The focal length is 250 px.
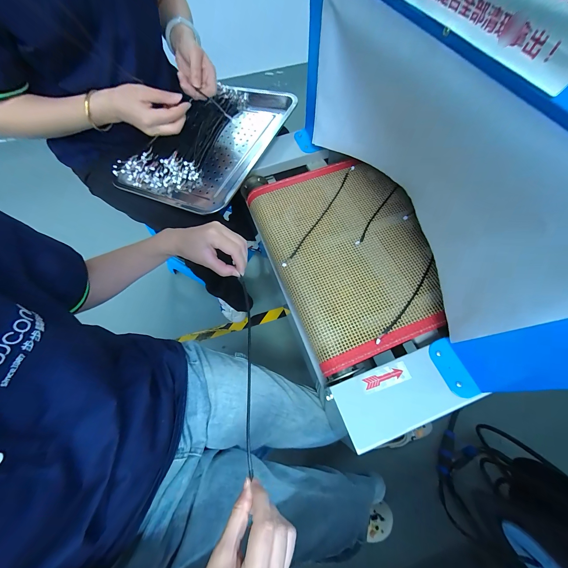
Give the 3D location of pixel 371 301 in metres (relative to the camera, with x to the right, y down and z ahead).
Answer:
(0.145, 0.029, 0.410)

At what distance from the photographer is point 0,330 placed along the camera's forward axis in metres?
0.208

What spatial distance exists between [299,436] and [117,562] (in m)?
0.295

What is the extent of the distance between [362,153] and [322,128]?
11.2 centimetres

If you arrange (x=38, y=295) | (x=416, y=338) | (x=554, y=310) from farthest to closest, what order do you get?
1. (x=416, y=338)
2. (x=38, y=295)
3. (x=554, y=310)

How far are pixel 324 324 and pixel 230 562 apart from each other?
276mm

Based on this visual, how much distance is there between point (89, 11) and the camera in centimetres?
40.5

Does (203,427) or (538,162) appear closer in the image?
(538,162)

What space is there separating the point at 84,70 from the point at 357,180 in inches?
21.49

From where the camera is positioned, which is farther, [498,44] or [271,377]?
[271,377]

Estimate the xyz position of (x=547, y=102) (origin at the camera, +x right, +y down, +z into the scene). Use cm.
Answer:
(18.6, -12.8, 17.3)

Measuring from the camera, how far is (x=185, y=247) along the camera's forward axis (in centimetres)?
34.0

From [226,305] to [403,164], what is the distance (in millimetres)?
706

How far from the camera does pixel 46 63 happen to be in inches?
16.52

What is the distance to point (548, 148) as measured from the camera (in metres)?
0.186

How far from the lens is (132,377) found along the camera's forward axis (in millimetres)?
337

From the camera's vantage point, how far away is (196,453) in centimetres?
38.9

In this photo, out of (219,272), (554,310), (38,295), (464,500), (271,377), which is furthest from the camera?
(464,500)

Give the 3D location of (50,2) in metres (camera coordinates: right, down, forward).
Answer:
(-0.358, -0.432, 0.377)

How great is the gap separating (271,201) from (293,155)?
0.439 feet

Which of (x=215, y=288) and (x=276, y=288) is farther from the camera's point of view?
(x=276, y=288)

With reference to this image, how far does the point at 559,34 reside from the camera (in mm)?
164

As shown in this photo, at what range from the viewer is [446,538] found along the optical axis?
0.703 metres
